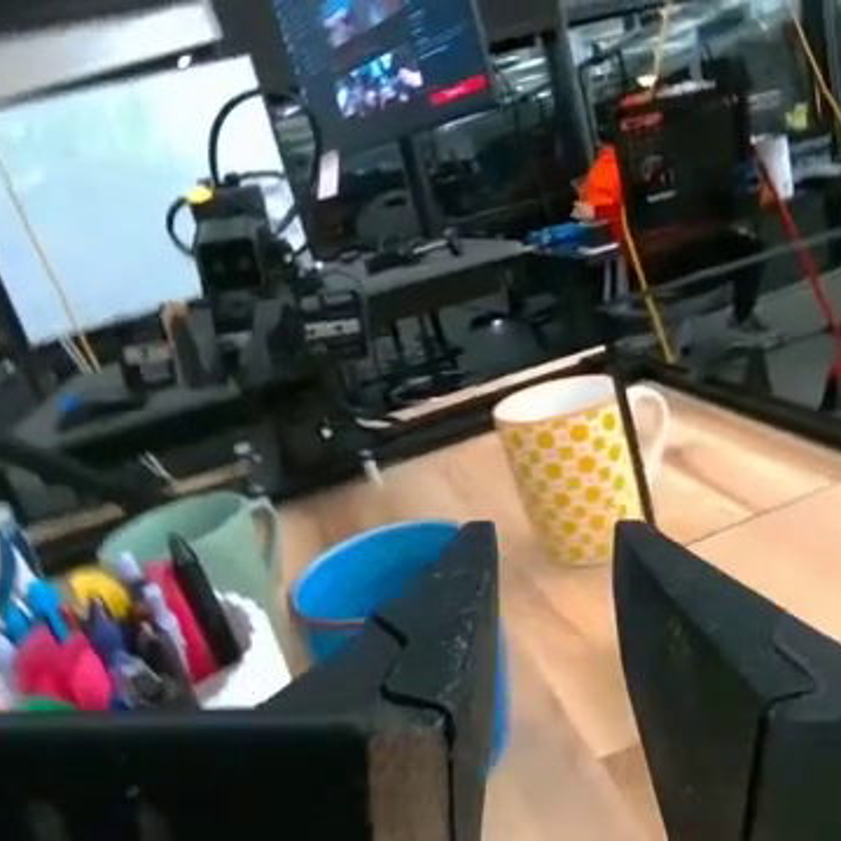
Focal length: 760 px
### Is the pale yellow checked mug seen at <557, 419> less than 0.6 m away from the gripper tips or not? Format: JSON
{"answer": true}

